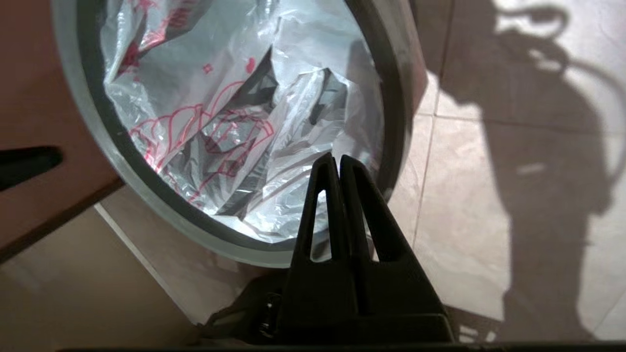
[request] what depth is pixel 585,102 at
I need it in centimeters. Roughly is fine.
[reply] 35 centimeters.
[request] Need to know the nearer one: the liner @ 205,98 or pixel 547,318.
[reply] The liner @ 205,98.
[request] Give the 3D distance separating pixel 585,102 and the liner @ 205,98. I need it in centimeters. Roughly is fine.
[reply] 42 centimeters.
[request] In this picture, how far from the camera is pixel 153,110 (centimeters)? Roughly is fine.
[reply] 27 centimeters.
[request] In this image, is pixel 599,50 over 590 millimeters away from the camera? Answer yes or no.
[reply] No.
